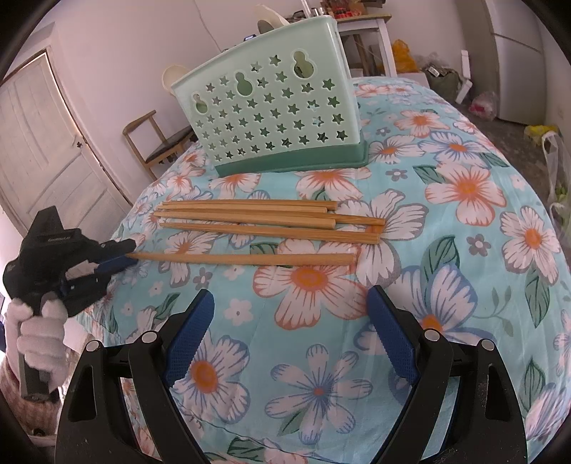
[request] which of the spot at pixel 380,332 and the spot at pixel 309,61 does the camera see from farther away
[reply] The spot at pixel 309,61.
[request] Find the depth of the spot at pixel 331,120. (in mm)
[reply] Around 171 millimetres.
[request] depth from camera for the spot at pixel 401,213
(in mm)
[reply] Around 134 millimetres.
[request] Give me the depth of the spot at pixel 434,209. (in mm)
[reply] Around 126 millimetres.
